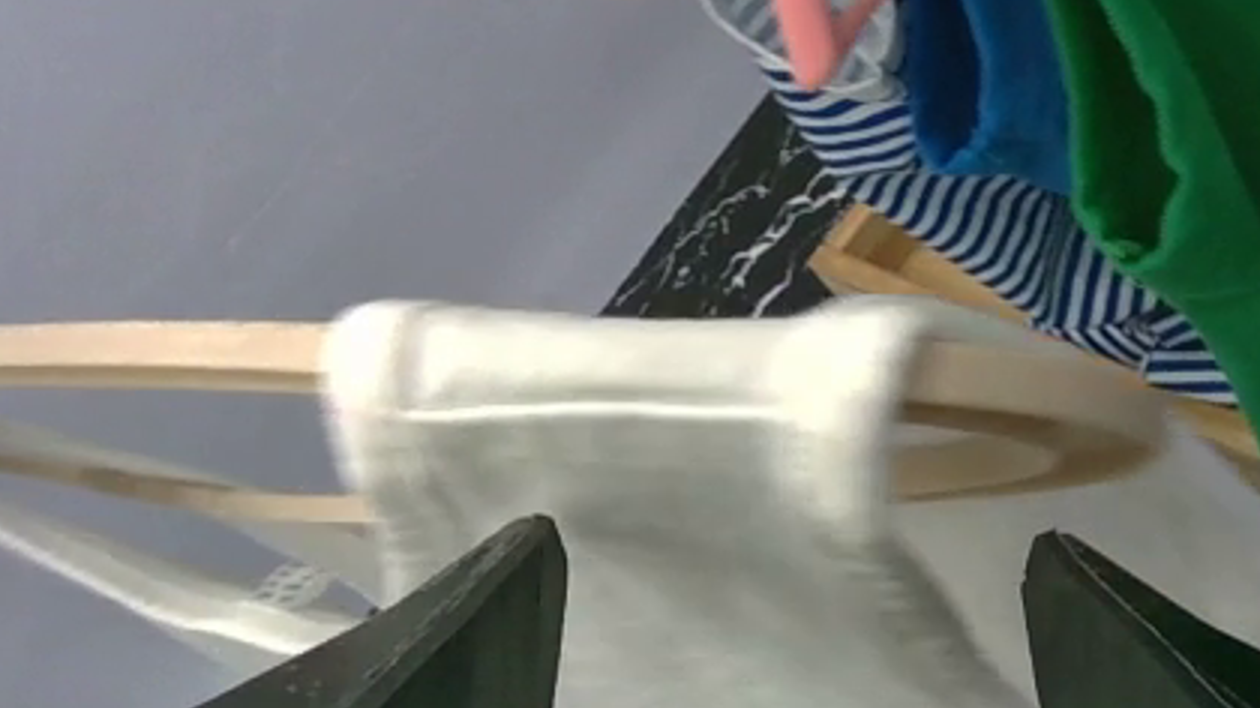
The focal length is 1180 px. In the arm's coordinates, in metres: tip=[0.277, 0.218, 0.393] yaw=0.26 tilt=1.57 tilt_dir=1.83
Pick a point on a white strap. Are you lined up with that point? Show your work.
White strap: at (604, 406)
Going straight down, the gripper lands at: (780, 555)
Gap right in the picture ≈ 0.000 m
Gap up in the picture ≈ -0.001 m
Picture right, in the arm's axes = (cos(yaw), sin(yaw)) = (cos(0.26), sin(0.26)) = (0.966, 0.257)
Picture up, in the arm's axes = (-sin(yaw), cos(yaw)) = (-0.257, 0.966)
Move = gap right * picture right + gap up * picture up = 0.000 * (0.966, 0.257) + (-0.001) * (-0.257, 0.966) = (0.000, -0.001) m
New position = tip + move = (0.277, 0.218) + (0.000, -0.001) = (0.277, 0.217) m
Distance to move = sqrt(0.000^2 + (-0.001)^2) = 0.001 m
Lined up (within 0.02 m)? 0.001 < 0.02, so yes
